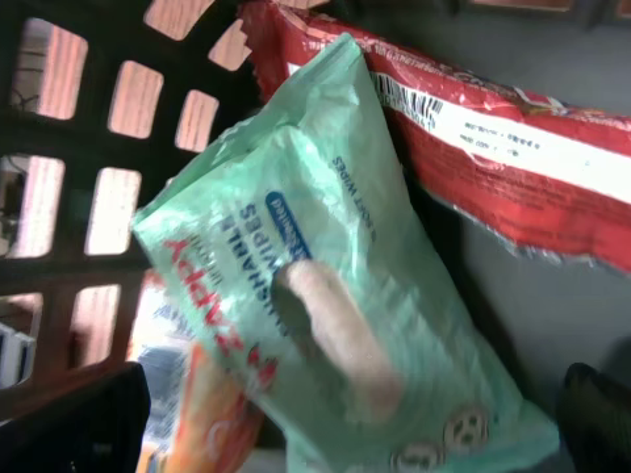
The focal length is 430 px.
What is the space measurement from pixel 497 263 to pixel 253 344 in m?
0.077

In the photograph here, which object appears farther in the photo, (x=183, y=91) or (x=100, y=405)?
(x=183, y=91)

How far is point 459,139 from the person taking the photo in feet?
0.315

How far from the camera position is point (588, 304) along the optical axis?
0.118 metres

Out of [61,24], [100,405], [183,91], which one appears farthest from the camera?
[183,91]

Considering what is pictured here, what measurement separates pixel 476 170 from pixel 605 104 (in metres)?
0.050

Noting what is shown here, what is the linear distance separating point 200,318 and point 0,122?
0.062 metres

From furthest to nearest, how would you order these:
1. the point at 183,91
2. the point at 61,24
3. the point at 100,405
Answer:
the point at 183,91 > the point at 61,24 > the point at 100,405

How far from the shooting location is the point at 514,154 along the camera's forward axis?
89 mm

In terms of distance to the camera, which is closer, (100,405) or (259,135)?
(100,405)

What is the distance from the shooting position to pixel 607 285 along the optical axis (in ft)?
0.380

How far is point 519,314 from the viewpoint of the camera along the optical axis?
126mm

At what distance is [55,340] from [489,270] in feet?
0.422

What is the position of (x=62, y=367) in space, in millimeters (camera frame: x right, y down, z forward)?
(-73, 38, 129)

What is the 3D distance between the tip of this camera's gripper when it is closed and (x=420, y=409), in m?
0.023

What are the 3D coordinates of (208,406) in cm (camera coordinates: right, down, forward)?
(-2.8, 4.6, 11.7)

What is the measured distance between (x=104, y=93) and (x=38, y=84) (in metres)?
0.016

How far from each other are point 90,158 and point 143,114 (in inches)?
0.78

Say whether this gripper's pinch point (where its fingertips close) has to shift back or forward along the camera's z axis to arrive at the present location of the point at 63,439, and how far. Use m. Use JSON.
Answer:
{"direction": "back", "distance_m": 0.022}

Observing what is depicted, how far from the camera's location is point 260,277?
0.342 ft

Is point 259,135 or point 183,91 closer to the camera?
point 259,135

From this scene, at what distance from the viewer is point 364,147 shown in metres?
0.102

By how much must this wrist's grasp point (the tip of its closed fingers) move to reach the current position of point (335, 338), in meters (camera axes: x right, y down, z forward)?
(-0.002, -0.009, 0.008)

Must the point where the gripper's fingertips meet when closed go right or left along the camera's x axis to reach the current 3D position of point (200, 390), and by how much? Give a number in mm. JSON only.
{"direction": "left", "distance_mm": 37}

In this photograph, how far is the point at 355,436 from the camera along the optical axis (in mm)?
107

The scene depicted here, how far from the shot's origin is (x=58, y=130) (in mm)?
111

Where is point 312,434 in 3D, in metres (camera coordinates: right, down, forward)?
(-0.001, 0.050, 0.108)
